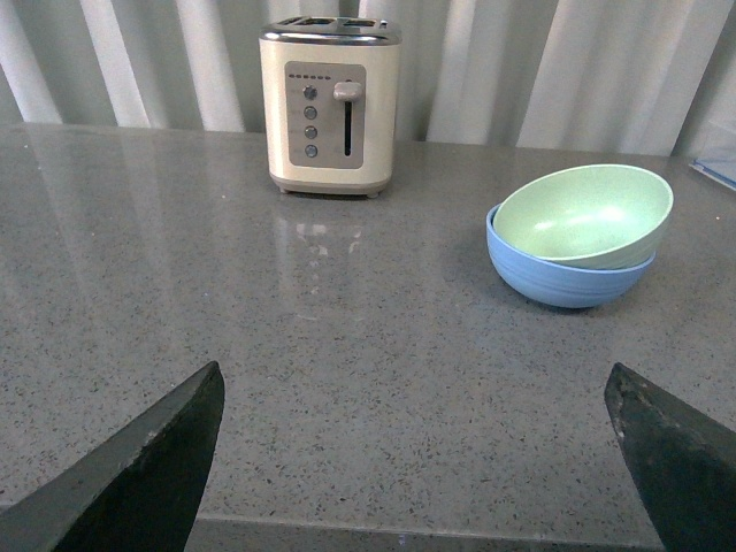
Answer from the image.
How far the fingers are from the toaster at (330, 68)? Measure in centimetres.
44.3cm.
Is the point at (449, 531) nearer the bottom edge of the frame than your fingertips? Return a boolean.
True.
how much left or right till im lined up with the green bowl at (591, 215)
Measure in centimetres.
Right by 19.9cm.
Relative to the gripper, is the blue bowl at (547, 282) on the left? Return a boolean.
False
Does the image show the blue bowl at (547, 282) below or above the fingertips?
Above.
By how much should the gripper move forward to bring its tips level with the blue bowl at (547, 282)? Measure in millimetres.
223mm.
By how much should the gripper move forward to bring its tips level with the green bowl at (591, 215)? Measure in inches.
12.6in.
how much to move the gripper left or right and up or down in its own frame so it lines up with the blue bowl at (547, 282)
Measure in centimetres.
Right by 12.8cm, then down by 10.4cm.
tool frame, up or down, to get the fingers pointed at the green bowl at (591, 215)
Down.
